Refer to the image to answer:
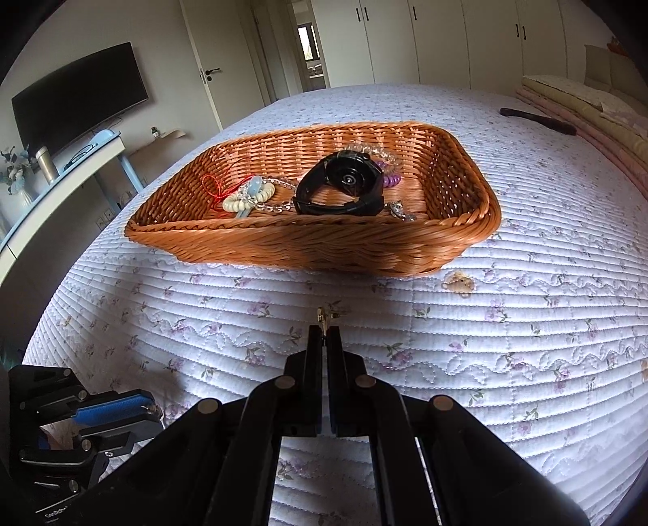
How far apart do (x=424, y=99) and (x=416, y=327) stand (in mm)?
770

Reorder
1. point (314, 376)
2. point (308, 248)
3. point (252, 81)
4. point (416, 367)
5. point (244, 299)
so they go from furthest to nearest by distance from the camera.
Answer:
point (252, 81) > point (244, 299) > point (308, 248) > point (416, 367) > point (314, 376)

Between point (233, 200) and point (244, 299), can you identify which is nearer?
point (244, 299)

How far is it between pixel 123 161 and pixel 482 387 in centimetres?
137.4

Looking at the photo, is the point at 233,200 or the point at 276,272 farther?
the point at 233,200

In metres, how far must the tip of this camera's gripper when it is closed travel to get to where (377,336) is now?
0.03

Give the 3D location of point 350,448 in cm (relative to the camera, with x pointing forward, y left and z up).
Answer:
(9.9, -1.3, -8.8)

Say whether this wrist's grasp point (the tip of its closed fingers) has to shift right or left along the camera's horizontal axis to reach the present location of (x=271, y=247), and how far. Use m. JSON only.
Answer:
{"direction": "left", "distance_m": 0.033}

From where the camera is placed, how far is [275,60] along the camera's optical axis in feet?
8.93

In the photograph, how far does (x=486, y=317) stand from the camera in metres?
0.13

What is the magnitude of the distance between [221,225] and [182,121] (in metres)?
2.10

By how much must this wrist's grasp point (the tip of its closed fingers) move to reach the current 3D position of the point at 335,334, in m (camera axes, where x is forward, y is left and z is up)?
(-0.017, -0.005, 0.006)

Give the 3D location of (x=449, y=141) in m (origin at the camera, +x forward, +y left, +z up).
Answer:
(0.177, -0.111, 0.112)

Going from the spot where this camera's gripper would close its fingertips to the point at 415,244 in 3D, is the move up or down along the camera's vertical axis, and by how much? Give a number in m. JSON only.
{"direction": "up", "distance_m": 0.048}

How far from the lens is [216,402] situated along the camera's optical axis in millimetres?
67

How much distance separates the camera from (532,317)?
0.397 feet

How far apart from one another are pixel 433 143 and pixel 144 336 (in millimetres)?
322

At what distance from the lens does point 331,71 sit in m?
1.51

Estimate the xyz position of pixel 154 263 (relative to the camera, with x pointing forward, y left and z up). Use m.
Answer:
(0.234, 0.189, 0.007)

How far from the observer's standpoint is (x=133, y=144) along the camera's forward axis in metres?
1.18

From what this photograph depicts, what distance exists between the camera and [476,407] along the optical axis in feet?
0.32

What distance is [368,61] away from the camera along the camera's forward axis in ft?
4.51

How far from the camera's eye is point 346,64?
143.9cm

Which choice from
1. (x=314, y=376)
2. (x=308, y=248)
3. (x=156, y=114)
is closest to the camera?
(x=314, y=376)

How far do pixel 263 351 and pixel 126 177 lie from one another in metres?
1.76

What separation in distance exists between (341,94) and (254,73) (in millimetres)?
2161

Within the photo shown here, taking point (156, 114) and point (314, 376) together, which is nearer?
point (314, 376)
